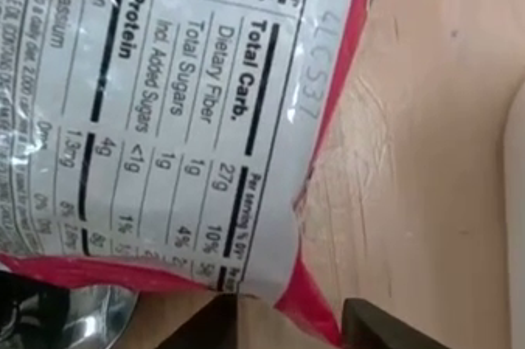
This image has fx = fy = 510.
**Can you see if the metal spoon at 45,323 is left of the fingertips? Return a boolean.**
true

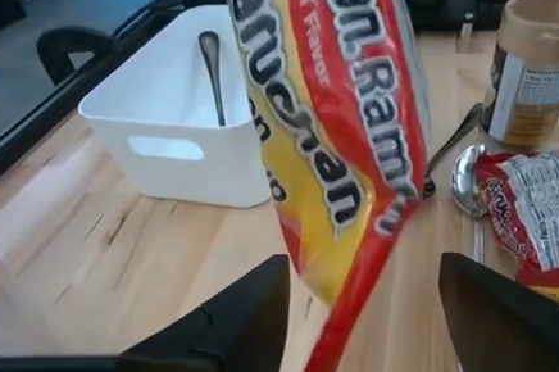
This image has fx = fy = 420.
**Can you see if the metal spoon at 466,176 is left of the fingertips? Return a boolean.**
false

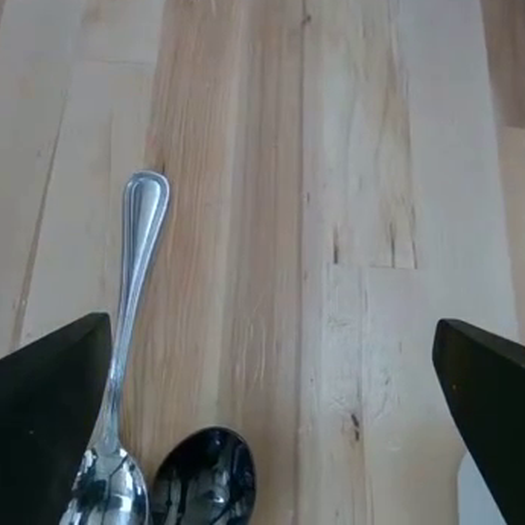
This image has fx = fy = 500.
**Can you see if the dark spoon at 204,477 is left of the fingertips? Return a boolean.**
true

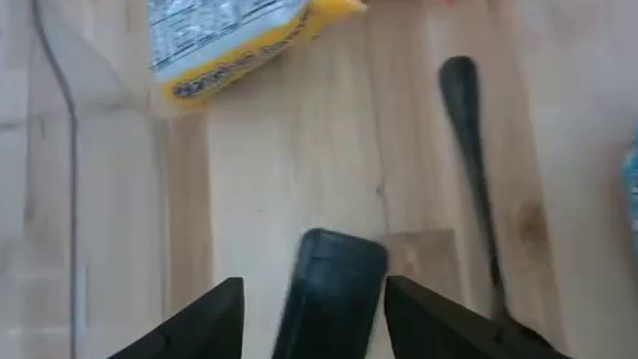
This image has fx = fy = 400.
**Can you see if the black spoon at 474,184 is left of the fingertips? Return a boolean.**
false

